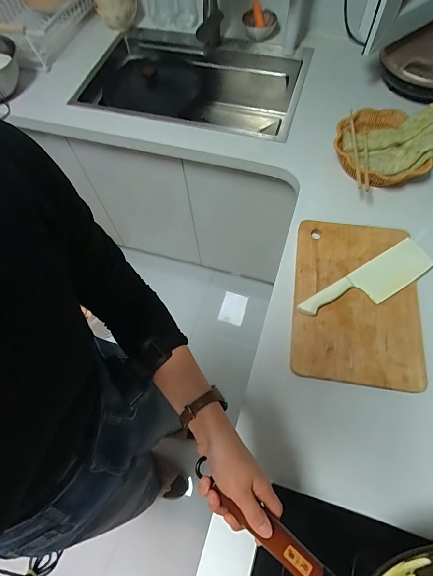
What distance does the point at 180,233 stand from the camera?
156.5cm

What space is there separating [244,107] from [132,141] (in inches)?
20.07

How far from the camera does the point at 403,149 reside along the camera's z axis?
83.2 cm

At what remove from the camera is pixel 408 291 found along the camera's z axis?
0.69m

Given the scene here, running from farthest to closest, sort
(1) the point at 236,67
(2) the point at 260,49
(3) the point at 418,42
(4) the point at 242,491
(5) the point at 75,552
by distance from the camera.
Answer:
(5) the point at 75,552 → (1) the point at 236,67 → (2) the point at 260,49 → (3) the point at 418,42 → (4) the point at 242,491

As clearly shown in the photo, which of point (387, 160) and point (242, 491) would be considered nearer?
point (242, 491)

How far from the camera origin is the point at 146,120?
998mm

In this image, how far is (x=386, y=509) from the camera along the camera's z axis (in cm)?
53.8

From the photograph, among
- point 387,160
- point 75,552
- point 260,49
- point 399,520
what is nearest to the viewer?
point 399,520

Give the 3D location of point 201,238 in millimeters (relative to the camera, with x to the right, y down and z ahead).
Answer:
(-69, -226, 1524)

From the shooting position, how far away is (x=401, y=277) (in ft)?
2.28

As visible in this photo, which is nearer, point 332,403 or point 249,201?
point 332,403

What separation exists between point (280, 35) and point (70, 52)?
0.71 metres

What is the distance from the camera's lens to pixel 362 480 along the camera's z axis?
0.56 m

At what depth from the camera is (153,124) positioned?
3.240ft

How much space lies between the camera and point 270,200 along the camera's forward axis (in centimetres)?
106.7

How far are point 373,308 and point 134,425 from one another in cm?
50.7

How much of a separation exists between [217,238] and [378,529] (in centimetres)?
113.9

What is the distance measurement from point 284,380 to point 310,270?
247 mm

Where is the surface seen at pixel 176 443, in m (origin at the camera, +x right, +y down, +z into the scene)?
(-0.176, 0.681, 1.459)

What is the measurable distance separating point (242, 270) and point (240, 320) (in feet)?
1.00

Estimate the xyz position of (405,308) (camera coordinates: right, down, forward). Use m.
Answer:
(0.383, 0.042, 0.678)

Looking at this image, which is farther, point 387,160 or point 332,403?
point 387,160
